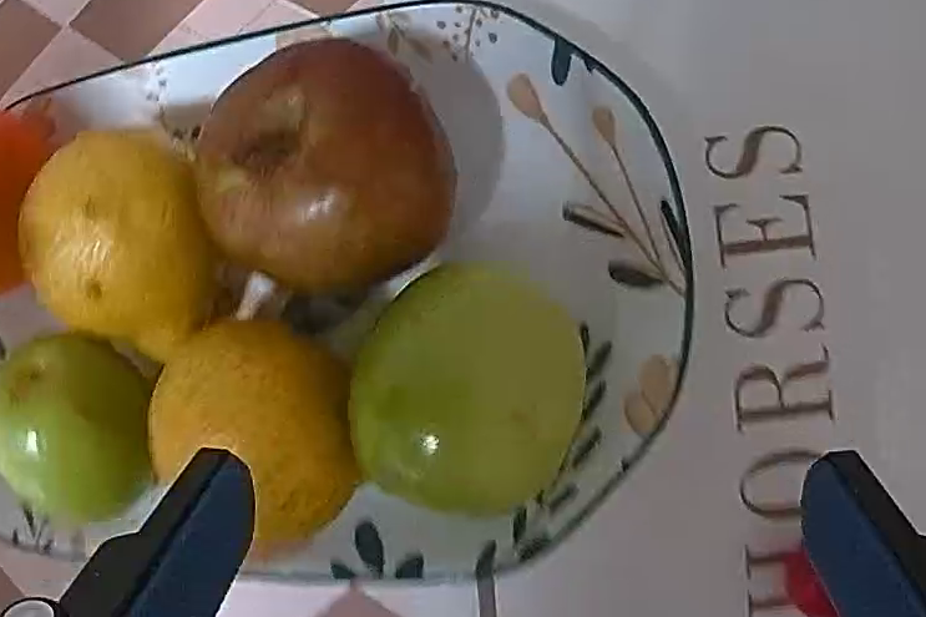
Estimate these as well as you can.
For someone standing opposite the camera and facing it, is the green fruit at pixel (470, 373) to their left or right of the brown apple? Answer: left
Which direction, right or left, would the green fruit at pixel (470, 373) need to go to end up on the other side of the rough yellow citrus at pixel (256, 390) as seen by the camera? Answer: left
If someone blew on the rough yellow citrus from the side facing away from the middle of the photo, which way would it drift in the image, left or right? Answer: right
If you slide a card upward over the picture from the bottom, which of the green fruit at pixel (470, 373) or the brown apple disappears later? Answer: the brown apple
